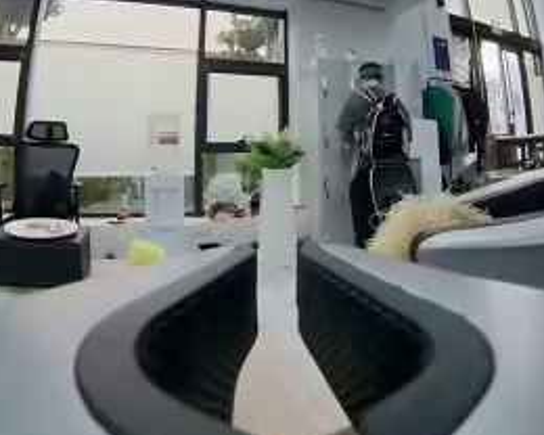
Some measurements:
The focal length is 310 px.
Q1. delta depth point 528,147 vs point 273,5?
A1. 0.82 meters

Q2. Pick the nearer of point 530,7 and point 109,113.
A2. point 109,113

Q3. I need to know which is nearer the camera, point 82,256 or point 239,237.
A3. point 82,256

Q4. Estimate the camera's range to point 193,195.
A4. 3.14 meters

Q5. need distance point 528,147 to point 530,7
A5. 4.39 meters

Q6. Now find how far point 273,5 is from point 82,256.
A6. 3.26 meters

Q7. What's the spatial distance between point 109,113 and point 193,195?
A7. 1.15 meters

